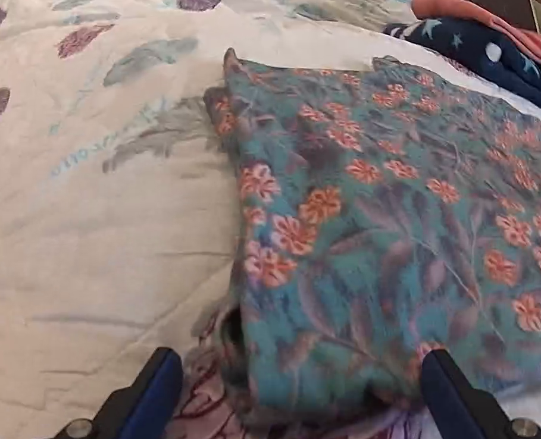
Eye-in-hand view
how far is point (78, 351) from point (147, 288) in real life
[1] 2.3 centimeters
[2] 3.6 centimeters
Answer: [2]
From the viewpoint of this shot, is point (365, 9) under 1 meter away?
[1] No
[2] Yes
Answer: [2]
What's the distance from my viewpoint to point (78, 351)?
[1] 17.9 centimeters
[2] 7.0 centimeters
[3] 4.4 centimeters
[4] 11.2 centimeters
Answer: [4]
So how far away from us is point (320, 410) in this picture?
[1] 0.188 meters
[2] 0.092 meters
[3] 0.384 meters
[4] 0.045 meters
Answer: [2]
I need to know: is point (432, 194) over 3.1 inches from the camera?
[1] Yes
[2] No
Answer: [1]
